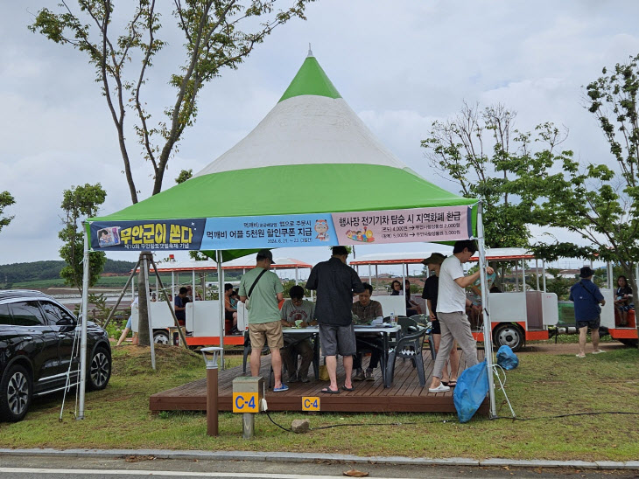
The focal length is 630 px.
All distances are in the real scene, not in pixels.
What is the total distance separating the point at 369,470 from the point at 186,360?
28.6 feet

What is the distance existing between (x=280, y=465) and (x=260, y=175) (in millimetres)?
4338

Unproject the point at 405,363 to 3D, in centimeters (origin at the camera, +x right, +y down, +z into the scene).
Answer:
(144, 207, 1057)

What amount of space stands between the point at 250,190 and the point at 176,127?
704 cm

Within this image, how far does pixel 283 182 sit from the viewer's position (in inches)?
335

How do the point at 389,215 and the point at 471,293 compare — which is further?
the point at 471,293

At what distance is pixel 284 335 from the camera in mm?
8320

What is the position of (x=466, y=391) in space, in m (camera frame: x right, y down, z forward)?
(1.59, 1.65, 6.86)

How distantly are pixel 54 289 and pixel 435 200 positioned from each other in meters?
44.0

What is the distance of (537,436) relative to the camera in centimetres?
617

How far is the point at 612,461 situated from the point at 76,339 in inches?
268

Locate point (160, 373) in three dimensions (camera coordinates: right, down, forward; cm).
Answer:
(-307, 260, 1221)

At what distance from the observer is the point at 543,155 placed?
14492mm

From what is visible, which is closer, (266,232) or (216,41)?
(266,232)

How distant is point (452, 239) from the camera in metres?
7.10

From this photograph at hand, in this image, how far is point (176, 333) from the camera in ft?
54.1

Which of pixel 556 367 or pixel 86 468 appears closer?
pixel 86 468

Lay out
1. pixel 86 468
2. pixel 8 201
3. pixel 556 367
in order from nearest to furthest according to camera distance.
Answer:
pixel 86 468, pixel 556 367, pixel 8 201

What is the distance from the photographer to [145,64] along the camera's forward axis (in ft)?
50.9

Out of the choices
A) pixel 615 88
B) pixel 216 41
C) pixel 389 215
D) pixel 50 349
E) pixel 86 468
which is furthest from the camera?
pixel 615 88

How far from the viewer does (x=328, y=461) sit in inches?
223

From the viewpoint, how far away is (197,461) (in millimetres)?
5848

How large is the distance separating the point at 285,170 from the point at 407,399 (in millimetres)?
3521
